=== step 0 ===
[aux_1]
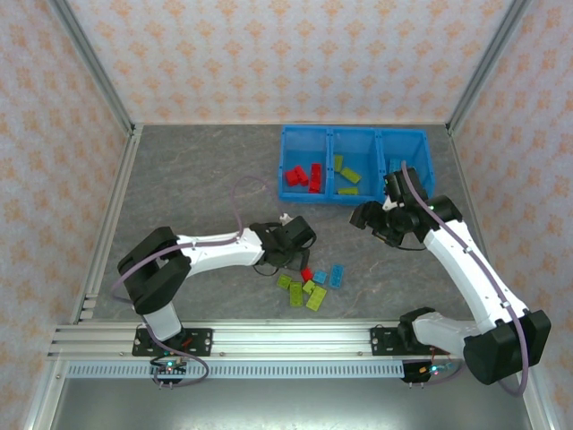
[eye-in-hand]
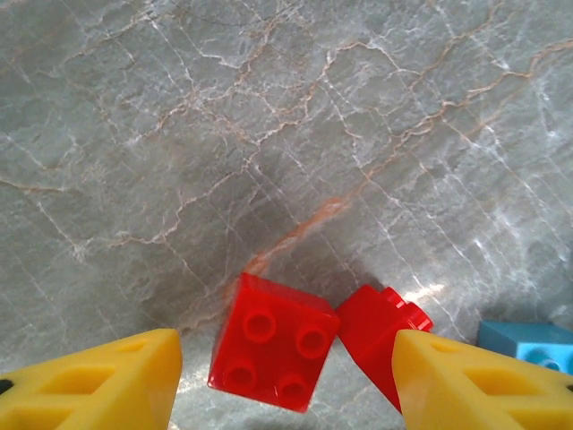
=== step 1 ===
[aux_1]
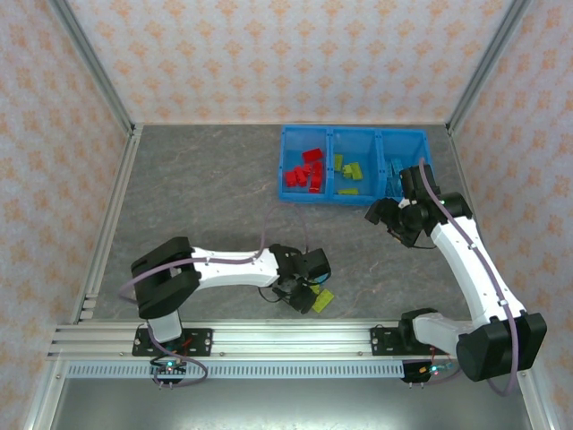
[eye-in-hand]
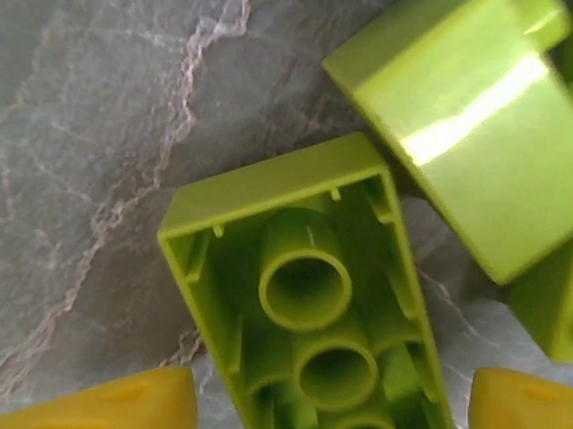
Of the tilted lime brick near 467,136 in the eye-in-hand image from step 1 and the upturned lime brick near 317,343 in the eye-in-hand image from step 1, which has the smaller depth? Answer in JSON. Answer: {"estimate": "tilted lime brick"}
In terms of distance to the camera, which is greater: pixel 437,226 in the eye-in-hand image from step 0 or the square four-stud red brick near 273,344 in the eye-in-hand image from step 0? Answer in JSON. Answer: {"estimate": "pixel 437,226 in the eye-in-hand image from step 0"}
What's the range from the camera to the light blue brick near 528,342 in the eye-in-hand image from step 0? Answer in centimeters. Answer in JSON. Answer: {"estimate_cm": 11.4}
